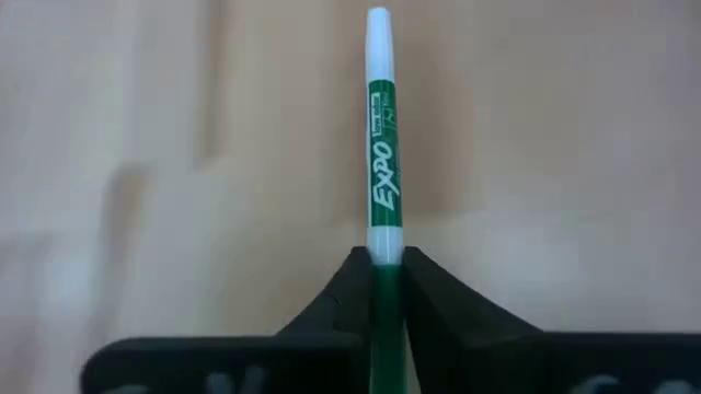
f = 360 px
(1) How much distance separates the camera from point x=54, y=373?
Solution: 11.8cm.
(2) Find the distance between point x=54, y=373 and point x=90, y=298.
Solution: 2.6cm.
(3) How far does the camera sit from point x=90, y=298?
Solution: 12.4cm.
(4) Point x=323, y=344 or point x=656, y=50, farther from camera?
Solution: Point x=656, y=50.
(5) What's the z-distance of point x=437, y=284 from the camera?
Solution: 7.9cm.
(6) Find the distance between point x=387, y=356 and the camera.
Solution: 8.7cm.
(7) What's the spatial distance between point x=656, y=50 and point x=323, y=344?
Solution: 15.8cm.
